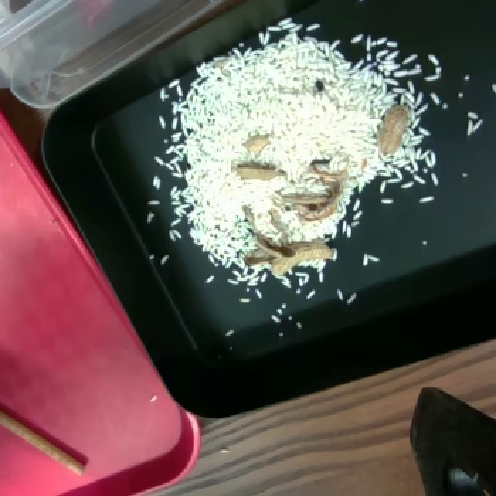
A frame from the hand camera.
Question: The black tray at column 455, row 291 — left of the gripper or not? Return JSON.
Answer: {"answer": false}

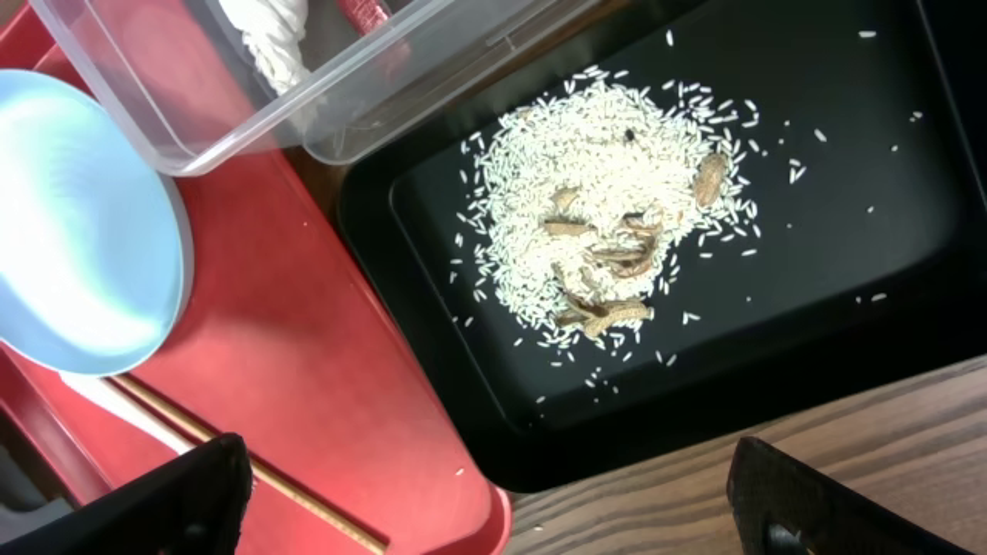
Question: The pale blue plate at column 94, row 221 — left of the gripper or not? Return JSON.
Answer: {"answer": true}

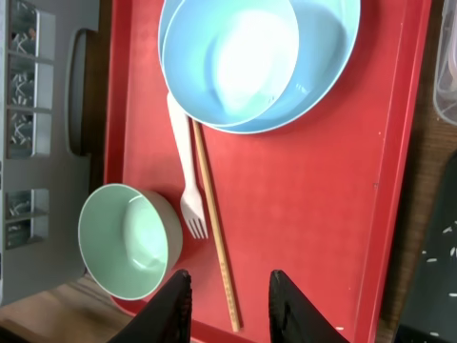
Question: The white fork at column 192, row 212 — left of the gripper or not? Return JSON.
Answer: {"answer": true}

